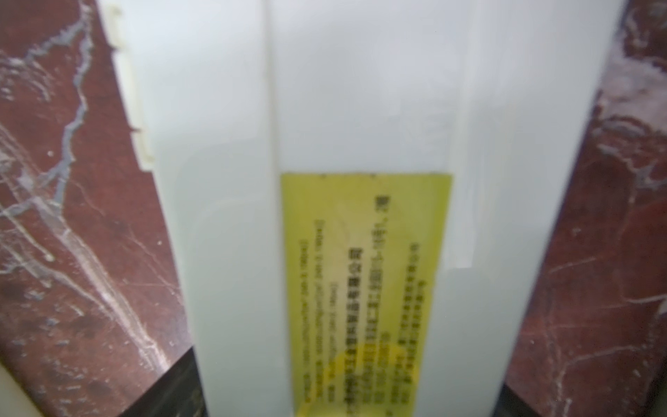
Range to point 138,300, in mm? It's roughly 92 mm from the lens.
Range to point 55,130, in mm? It's roughly 72 mm from the lens.
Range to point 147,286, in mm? It's roughly 90 mm from the lens.
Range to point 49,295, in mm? It's roughly 91 mm from the lens.
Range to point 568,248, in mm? It's roughly 88 mm from the lens.
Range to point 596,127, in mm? It's roughly 75 mm from the lens.
